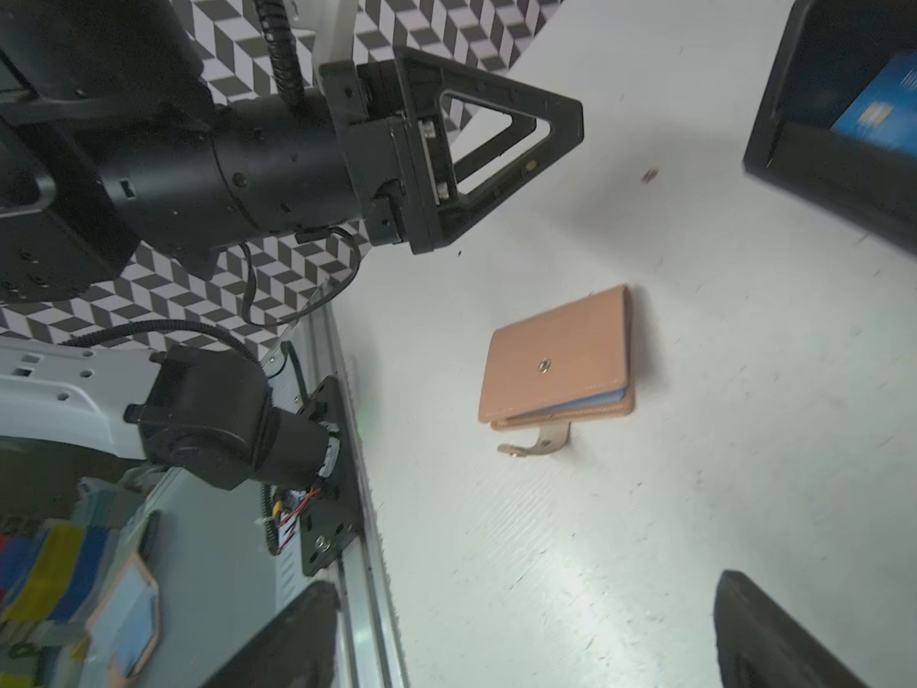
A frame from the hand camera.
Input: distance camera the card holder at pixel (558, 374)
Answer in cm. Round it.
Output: ~25cm
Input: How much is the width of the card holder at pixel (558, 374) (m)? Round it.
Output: ~0.07m
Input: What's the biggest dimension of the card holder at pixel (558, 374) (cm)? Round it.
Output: ~10cm
